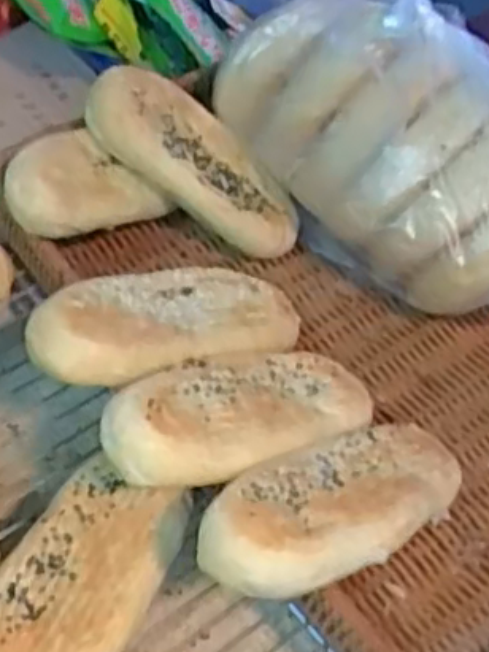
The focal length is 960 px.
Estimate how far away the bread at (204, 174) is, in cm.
54.9
